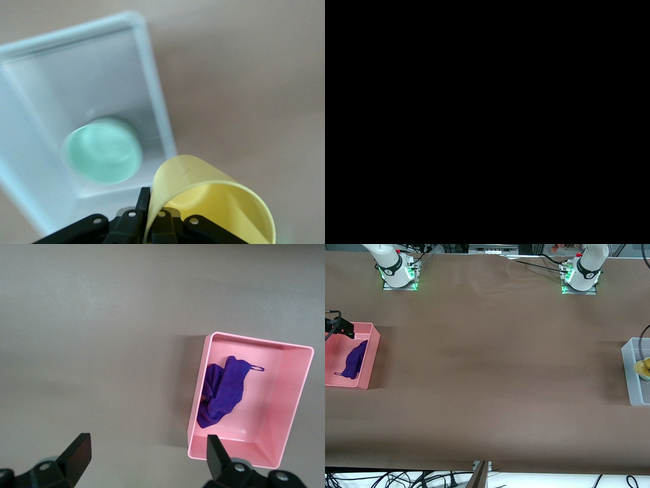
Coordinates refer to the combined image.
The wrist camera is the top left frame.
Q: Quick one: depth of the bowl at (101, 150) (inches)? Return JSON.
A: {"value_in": 14.5}
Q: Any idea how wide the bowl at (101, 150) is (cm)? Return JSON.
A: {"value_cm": 13.1}
